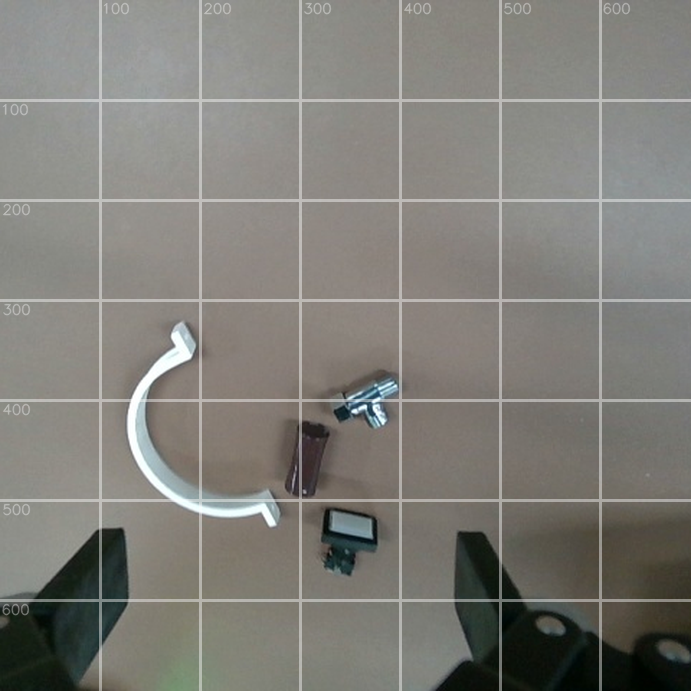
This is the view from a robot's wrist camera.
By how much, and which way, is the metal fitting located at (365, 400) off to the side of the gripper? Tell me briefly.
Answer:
For the metal fitting located at (365, 400): 4.3 cm right.
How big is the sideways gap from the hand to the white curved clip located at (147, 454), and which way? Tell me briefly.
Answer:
Close to 15.0 cm left.
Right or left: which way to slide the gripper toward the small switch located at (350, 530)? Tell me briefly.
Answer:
Hmm, right.
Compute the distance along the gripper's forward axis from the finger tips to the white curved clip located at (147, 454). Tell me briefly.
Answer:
Something like 33.1 cm.
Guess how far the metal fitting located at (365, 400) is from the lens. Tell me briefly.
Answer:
Roughly 47.2 cm from the viewpoint.
